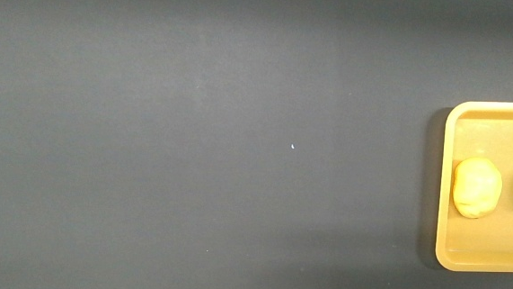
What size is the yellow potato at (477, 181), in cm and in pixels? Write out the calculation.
Actual size ~ 9.0 cm
Endpoints: (477, 158), (477, 217)
Apparent size = 217 - 158 = 59 px
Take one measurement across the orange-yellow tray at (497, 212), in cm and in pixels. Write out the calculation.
Actual size ~ 26.3 cm
Endpoints: (497, 271), (499, 103)
Apparent size = sqrt((499 - 497)**2 + (271 - 103)**2) = 168 px
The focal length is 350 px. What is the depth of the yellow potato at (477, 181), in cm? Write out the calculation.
Distance from the camera = focal length * actual size / apparent size = 350 * 9.0 / 59 = 53.4 cm
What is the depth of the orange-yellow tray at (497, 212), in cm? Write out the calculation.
Distance from the camera = focal length * actual size / apparent size = 350 * 26.3 / 168 = 54.8 cm
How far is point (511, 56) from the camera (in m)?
0.535
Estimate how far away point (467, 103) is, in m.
0.518
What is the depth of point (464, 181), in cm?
52.0
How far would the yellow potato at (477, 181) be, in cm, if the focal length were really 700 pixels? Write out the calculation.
Distance from the camera = focal length * actual size / apparent size = 700 * 9.0 / 59 = 106.8 cm
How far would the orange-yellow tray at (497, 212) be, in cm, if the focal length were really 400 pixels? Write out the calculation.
Distance from the camera = focal length * actual size / apparent size = 400 * 26.3 / 168 = 62.6 cm
